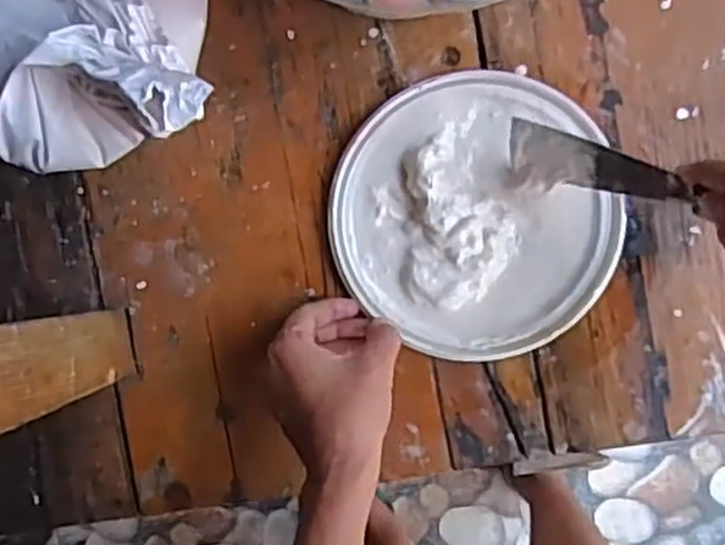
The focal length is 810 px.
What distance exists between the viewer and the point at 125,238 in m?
0.532

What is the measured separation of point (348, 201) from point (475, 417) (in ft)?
0.537

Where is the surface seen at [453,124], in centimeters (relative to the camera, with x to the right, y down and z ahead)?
(5.3, -9.2, 53.2)

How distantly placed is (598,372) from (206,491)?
0.268 metres

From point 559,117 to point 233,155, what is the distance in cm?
20.8

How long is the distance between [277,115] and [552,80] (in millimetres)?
176

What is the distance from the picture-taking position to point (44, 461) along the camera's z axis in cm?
53.3

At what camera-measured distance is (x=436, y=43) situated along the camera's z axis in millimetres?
544

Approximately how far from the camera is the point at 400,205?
0.534 metres

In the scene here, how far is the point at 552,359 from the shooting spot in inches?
21.39

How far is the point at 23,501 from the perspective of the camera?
0.530m

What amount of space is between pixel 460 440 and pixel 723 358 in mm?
170

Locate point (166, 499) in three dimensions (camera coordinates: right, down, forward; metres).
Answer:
(-0.135, 0.155, 0.533)

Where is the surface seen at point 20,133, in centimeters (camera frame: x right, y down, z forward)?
(-20.6, -8.3, 46.5)

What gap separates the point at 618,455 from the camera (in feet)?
4.153

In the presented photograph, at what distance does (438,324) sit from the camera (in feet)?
1.760

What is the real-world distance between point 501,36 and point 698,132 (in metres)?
0.136

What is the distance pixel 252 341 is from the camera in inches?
20.93
